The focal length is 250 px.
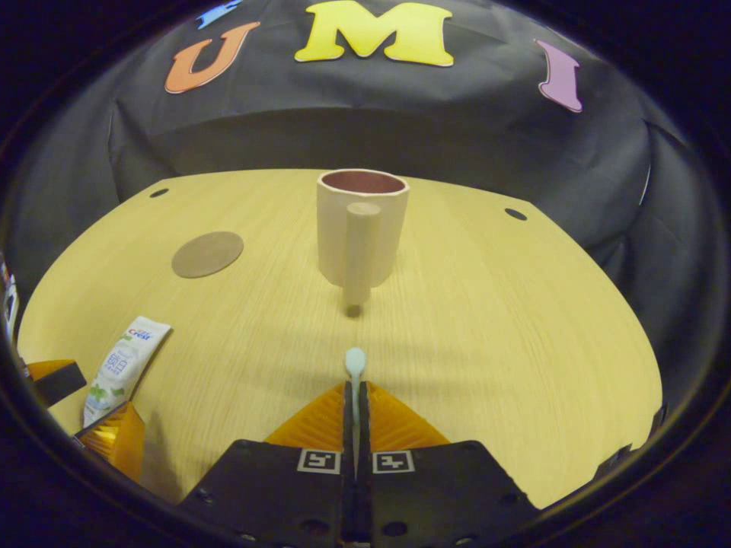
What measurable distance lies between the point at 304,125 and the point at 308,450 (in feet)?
2.055

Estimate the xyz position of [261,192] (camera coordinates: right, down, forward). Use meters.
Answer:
(-0.190, -0.177, 0.420)

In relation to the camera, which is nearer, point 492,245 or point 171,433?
point 171,433

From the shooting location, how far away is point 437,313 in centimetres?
21.9

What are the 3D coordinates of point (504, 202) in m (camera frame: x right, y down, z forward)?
(0.333, -0.204, 0.517)

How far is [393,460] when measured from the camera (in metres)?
0.061

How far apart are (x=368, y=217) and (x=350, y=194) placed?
1.67 inches

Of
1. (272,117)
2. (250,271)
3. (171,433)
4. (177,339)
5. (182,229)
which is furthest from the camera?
(272,117)

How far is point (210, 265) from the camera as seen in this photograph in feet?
0.800

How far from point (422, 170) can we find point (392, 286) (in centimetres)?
43.9

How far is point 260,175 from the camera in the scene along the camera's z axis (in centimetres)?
51.7

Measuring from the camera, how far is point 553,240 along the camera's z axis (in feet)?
1.278

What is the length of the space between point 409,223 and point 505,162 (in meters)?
0.388

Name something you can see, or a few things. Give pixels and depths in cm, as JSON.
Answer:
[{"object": "pale wooden desk", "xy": [518, 320], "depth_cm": 21.9}, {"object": "beige plastic cup", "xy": [361, 226], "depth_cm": 15.5}]

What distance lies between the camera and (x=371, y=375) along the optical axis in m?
0.164

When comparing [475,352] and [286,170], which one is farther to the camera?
[286,170]

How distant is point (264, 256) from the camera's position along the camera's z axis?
10.33 inches

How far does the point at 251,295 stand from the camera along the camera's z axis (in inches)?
8.43
